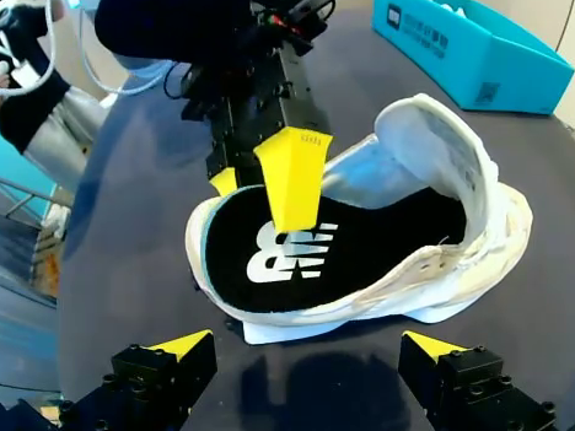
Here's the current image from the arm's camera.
[request] Tell me which of the spot at pixel (290, 323) and the spot at pixel (177, 310) sits nearer to the lens.
[reply] The spot at pixel (290, 323)
[request] From this vantage point, how far off is the spot at pixel (442, 85)? A rough figure will do.
[reply] 335 mm
[request] How far does the spot at pixel (452, 102) lie from the point of view of this shot? A rough figure will do.
[reply] 320 mm
[request] From where this photo was taken, how far away is the spot at pixel (144, 335)? A rough figure will do.
[reply] 209 mm
